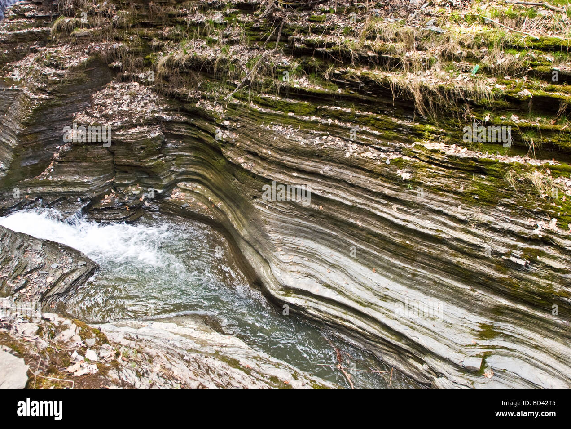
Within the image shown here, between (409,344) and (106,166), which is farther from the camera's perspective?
(106,166)

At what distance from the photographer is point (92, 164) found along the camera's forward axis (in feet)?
25.1

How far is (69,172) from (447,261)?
818 centimetres

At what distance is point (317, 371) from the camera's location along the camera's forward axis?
15.3ft

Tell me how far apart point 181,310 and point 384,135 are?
14.7 feet

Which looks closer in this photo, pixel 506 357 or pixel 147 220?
pixel 506 357

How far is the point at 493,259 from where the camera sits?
422 cm

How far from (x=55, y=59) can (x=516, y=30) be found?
983 centimetres

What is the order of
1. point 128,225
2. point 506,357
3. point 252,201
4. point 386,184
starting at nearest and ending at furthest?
point 506,357, point 386,184, point 252,201, point 128,225

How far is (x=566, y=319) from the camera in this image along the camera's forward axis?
3854 mm

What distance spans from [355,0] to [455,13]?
183 centimetres

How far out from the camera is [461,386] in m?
4.05

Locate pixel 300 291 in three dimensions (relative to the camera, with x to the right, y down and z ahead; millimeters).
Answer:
(242, 1231, 5175)

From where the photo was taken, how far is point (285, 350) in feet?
16.2

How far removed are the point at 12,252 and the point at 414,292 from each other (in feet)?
22.9

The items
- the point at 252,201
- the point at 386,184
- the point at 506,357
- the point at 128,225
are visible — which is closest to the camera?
the point at 506,357

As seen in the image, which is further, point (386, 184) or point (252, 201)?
point (252, 201)

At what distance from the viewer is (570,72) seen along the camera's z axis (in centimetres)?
428

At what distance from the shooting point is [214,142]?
23.1 feet

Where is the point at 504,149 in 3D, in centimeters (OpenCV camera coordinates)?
(309, -91, 453)

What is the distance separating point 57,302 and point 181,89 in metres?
5.22

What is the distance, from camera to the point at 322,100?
5.89m

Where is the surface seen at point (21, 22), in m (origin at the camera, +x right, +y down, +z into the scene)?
(-6.94, -5.03, 8.48)
